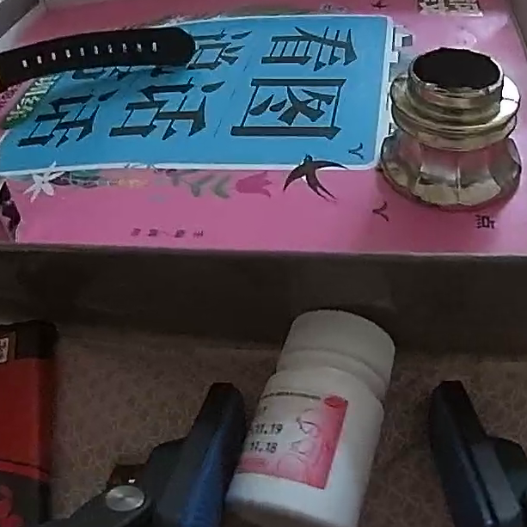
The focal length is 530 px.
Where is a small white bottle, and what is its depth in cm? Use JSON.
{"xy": [303, 468], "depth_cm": 9.1}
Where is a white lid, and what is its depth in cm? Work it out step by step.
Position in the image: (323, 332)
Edges: (294, 322), (392, 367)
Apparent span = √((392 − 294)² + (367 − 322)²) = 108 px
True span ≈ 2.4 cm
Distance from the camera = focal length × true span ÷ apparent span = 530 × 2.4 ÷ 108 = 11.8 cm
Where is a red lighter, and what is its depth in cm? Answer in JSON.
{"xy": [22, 378], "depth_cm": 12.4}
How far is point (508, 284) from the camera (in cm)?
10.3
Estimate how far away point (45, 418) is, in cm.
12.1
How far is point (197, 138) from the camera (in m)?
0.178
